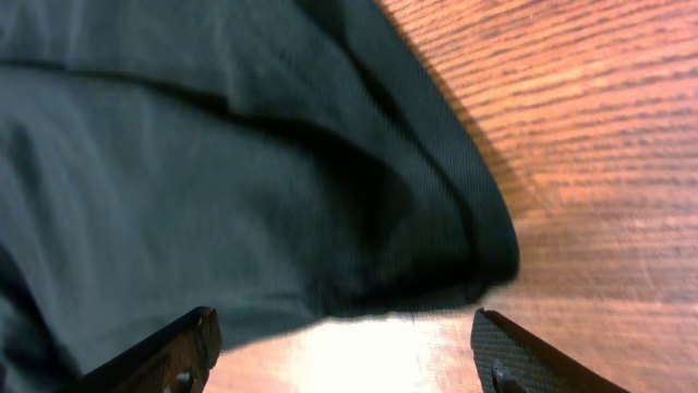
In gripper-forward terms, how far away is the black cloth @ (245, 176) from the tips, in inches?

2.2

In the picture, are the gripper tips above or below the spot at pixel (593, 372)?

above

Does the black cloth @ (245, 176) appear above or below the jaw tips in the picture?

above

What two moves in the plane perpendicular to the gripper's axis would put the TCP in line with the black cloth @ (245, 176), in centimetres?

3.9 to the left, then 2.1 up

